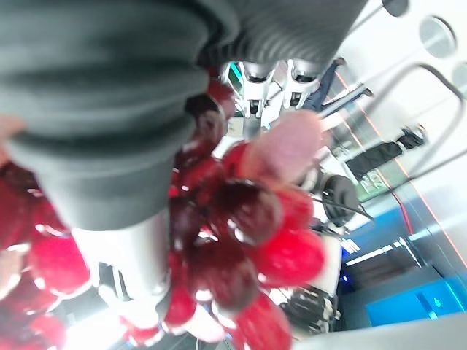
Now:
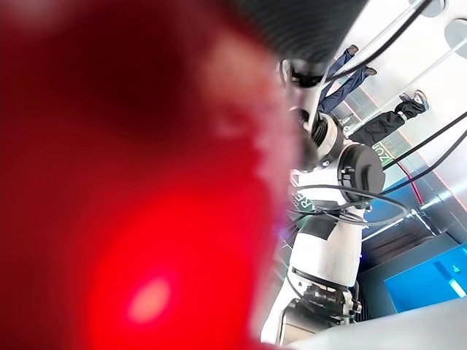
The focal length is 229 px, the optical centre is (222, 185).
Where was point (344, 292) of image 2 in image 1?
[325, 298]
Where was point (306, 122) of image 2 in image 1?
moved
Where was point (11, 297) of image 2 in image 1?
on the gripper
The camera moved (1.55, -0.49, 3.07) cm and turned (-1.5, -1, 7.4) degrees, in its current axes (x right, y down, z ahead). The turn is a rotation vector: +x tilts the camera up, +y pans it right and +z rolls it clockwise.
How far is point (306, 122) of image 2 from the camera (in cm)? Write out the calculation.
Same point in image 1: it moved, so can't triangulate
Estimated depth ≈ 21.0 cm
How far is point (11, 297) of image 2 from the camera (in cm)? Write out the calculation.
Same point in image 1: it moves with the camera, so can't triangulate
Estimated depth ≈ 5.4 cm
